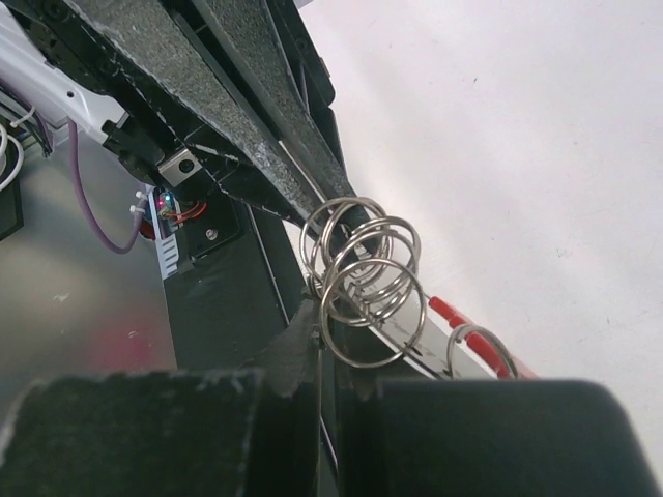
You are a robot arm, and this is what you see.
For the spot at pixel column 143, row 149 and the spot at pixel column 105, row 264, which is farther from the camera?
The spot at pixel column 105, row 264
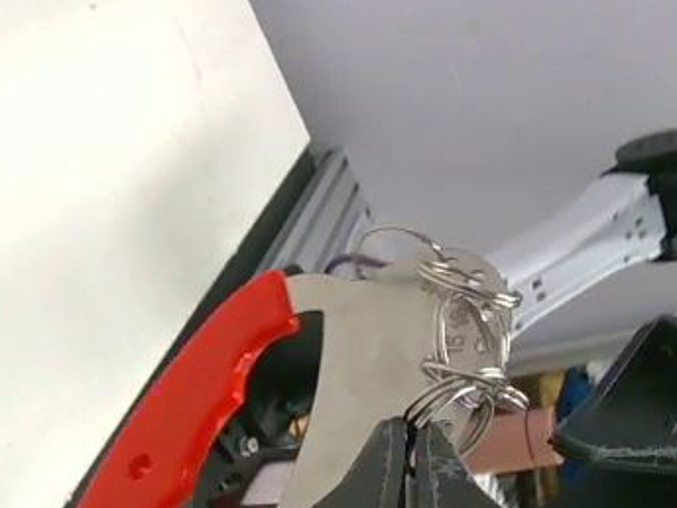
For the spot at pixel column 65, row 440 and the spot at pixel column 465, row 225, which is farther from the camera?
The spot at pixel column 465, row 225
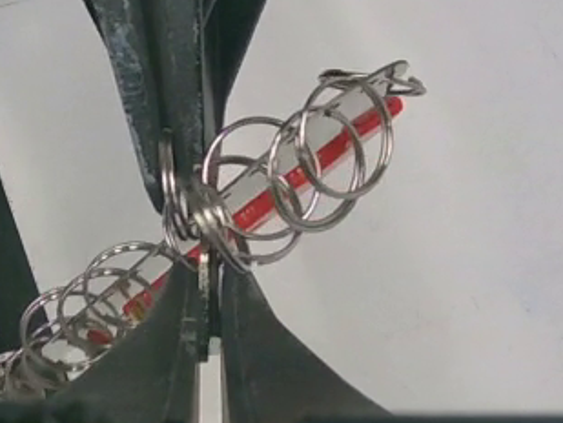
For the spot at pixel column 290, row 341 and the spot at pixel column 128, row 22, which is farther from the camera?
The spot at pixel column 128, row 22
